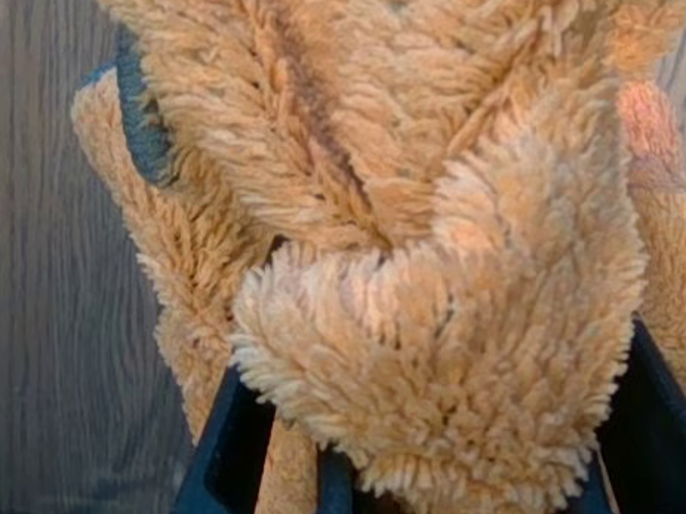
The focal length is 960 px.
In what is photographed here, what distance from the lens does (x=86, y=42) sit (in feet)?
1.218

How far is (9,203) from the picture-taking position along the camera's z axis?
401 mm

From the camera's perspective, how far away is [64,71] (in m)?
0.376

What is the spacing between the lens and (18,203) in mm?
400

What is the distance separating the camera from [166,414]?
17.43 inches

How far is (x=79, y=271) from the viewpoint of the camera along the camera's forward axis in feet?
1.352

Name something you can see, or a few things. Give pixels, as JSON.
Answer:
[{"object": "fuzzy orange cloth", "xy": [377, 15]}]

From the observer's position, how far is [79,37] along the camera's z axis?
371mm
